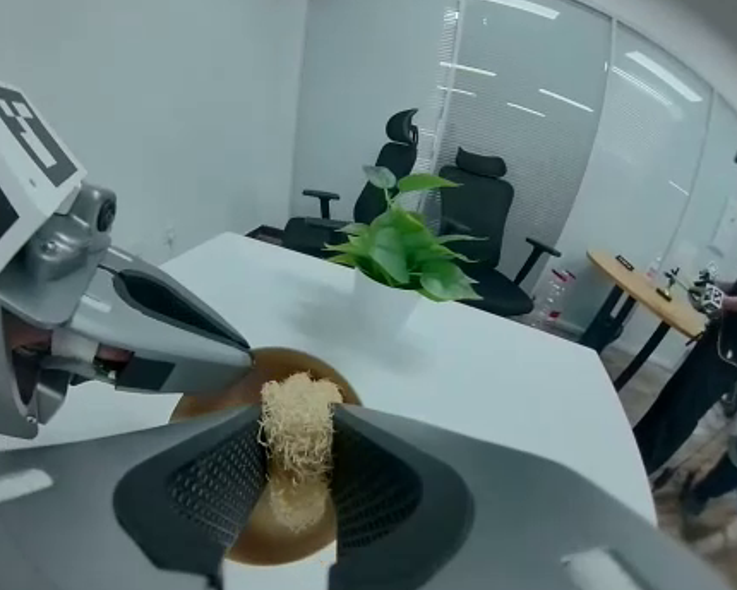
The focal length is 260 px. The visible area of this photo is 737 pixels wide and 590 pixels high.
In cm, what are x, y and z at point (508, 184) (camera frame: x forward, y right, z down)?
(150.8, 89.4, -66.3)

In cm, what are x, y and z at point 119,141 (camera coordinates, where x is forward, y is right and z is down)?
(66.5, -102.6, -66.4)

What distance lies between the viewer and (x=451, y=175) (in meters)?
1.466

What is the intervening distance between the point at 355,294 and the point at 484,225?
1.395 metres

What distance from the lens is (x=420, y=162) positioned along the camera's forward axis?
171.3cm

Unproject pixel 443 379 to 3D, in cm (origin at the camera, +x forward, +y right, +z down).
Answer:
(34.9, 10.2, 11.3)

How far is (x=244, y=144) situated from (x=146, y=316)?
1.809 m

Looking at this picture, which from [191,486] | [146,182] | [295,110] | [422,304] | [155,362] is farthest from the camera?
[295,110]

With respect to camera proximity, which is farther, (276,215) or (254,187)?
(276,215)

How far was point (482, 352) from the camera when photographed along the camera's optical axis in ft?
1.362

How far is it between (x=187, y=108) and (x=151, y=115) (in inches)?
8.76

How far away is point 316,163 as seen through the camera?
1.861 m

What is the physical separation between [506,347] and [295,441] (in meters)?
0.442

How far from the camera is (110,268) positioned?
0.300 ft

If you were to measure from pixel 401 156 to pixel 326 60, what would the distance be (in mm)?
1117

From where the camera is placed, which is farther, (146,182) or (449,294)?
(146,182)

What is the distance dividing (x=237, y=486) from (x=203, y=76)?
5.461 ft

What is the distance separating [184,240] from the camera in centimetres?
128.6

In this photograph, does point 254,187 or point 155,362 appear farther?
point 254,187

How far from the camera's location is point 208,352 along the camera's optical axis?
0.109 meters

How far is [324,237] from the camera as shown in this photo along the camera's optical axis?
4.077ft

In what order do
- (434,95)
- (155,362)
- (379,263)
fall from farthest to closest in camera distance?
(434,95)
(379,263)
(155,362)

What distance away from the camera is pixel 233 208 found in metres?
1.609
